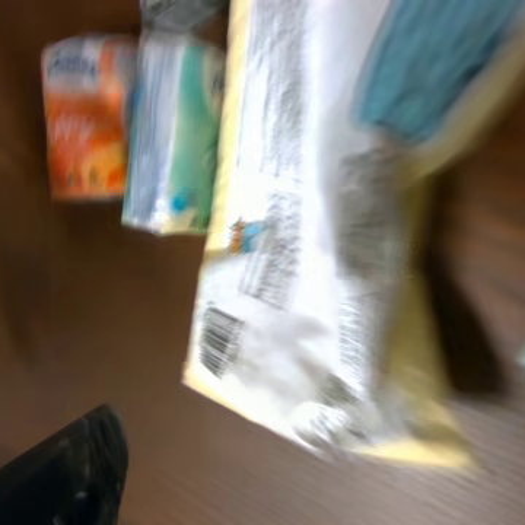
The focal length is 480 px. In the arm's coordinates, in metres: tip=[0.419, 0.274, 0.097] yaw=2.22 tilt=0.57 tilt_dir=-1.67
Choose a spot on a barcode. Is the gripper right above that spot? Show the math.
Barcode: at (218, 339)
Where the gripper would land: (421, 357)
Error right in the image ≈ -0.079 m
Error up in the image ≈ 0.001 m
Image right, in the arm's axes = (cos(yaw), sin(yaw)) = (cos(2.22), sin(2.22)) = (-0.605, 0.797)
Image up, in the arm's axes = (-sin(yaw), cos(yaw)) = (-0.797, -0.605)
Move = error right × image right + error up × image up = -0.079 × (-0.605, 0.797) + 0.001 × (-0.797, -0.605) = (0.047, -0.064) m
Goal = tip + move = (0.419, 0.274) + (0.047, -0.064) = (0.466, 0.210) m
Distance to move = √(0.047² + (-0.064)²) = 0.079 m
Lined up (within 0.02 m)? 0.079 ≥ 0.02, so no
